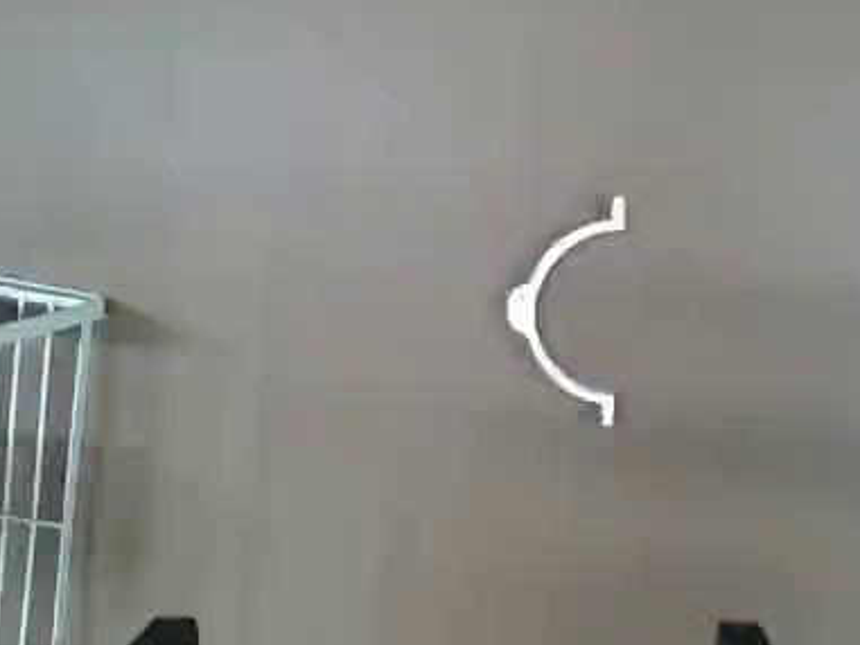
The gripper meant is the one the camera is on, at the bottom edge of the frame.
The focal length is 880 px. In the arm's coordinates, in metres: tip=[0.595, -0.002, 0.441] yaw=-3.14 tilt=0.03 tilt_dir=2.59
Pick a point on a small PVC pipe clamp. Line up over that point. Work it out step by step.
Small PVC pipe clamp: pixel (522, 310)
Spot straight below the gripper: (493, 334)
Gap right in the picture ≈ 0.019 m
Gap up in the picture ≈ 0.017 m
Picture right, in the arm's axes = (cos(yaw), sin(yaw)) = (cos(-3.14), sin(-3.14)) = (-1.000, -0.002)
Picture up, in the arm's axes = (-sin(yaw), cos(yaw)) = (0.002, -1.000)
Move = gap right * picture right + gap up * picture up = 0.019 * (-1.000, -0.002) + 0.017 * (0.002, -1.000) = (-0.019, -0.017) m
Target = tip + move = (0.595, -0.002) + (-0.019, -0.017) = (0.576, -0.019) m
Distance to move = sqrt((-0.019)^2 + (-0.017)^2) = 0.025 m
Already lined up (within 0.02 m)? 0.025 >= 0.02, so no
